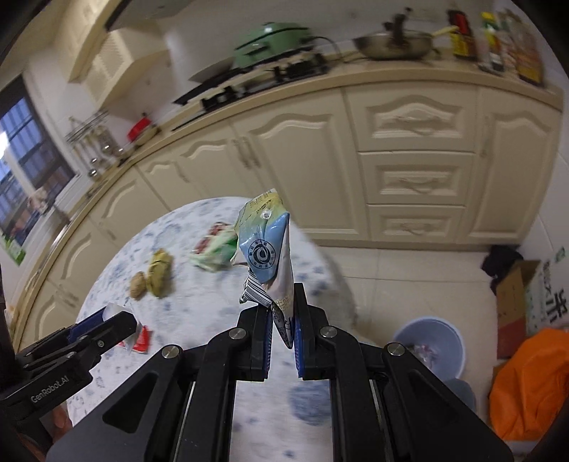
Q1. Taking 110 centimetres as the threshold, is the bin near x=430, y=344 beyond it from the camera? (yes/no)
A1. No.

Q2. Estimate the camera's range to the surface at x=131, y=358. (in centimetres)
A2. 20.4 centimetres.

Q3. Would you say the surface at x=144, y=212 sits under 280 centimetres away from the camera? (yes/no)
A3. Yes.

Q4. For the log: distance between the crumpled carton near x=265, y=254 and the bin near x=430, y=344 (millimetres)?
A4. 772 millimetres.

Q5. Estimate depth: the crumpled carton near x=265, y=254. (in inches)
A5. 3.7 inches.

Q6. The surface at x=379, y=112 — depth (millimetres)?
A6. 499 millimetres.

